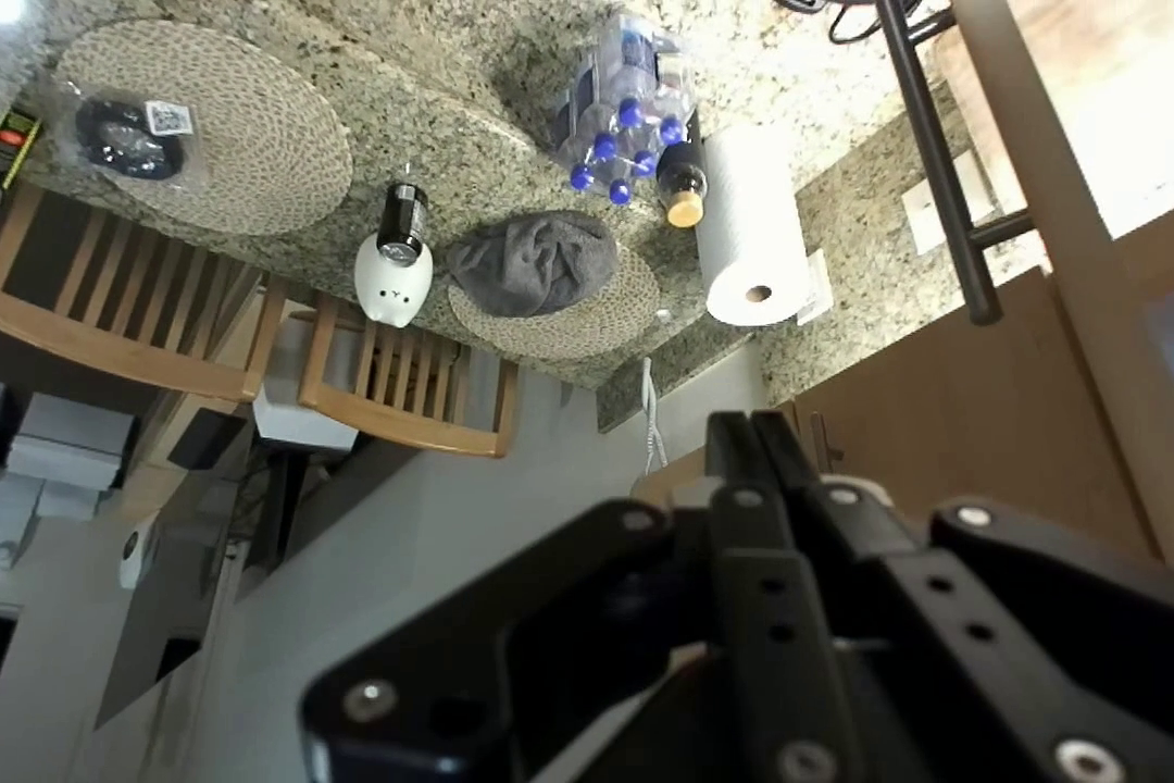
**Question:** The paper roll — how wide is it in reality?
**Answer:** Roughly 16 cm

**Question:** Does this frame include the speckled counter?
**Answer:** Yes

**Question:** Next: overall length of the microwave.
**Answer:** No microwave visible

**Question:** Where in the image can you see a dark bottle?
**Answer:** (682,164)

